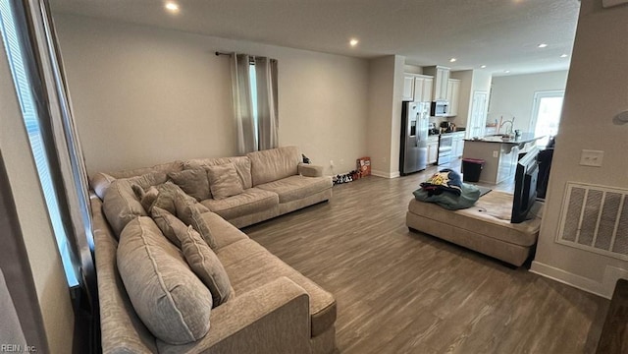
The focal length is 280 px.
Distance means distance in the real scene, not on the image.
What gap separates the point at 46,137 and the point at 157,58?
2.68 metres

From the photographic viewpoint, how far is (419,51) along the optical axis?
207 inches

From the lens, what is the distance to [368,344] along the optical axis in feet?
6.20

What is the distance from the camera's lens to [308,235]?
3.51m

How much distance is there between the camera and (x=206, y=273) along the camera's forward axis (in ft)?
4.70

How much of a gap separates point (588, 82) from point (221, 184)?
3773mm

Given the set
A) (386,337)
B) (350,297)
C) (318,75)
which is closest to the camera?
(386,337)

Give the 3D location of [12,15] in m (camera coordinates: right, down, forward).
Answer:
(-1.39, -0.74, 1.29)

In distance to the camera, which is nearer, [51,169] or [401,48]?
[51,169]

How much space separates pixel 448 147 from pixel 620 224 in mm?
5738

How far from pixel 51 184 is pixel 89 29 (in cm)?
264

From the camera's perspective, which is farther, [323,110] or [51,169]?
[323,110]

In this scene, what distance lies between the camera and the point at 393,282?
8.38 ft

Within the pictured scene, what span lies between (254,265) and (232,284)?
0.23 meters

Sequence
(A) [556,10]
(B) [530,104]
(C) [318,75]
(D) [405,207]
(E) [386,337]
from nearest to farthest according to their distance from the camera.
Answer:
(E) [386,337]
(A) [556,10]
(D) [405,207]
(C) [318,75]
(B) [530,104]

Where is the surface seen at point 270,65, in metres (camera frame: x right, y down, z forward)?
(-0.71, -1.81, 4.57)

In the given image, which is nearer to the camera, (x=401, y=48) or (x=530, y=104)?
(x=401, y=48)

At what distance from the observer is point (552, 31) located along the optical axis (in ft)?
12.6

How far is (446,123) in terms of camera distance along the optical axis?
8180mm

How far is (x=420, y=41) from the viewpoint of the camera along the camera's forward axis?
4.43 meters

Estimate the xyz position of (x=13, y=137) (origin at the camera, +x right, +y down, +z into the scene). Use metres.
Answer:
(-1.03, -0.14, 0.96)

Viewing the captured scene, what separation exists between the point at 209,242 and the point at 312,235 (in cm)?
158

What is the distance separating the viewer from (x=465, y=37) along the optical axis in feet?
13.7
